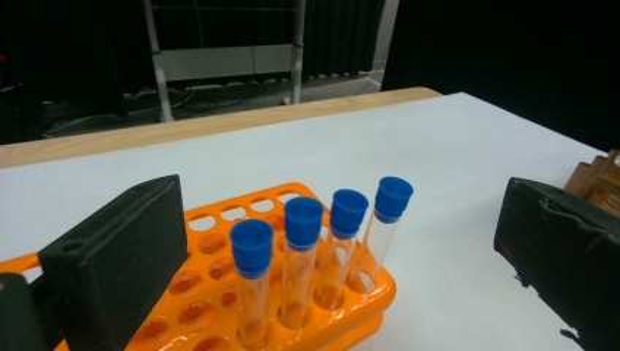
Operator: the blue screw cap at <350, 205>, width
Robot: 13mm wide.
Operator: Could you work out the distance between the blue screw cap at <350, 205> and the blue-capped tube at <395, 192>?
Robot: That's roughly 25mm.
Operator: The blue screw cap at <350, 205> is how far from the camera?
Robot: Maybe 141mm.
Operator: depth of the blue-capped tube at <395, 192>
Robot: About 150mm.
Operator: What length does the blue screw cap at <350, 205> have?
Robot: Estimated 22mm.
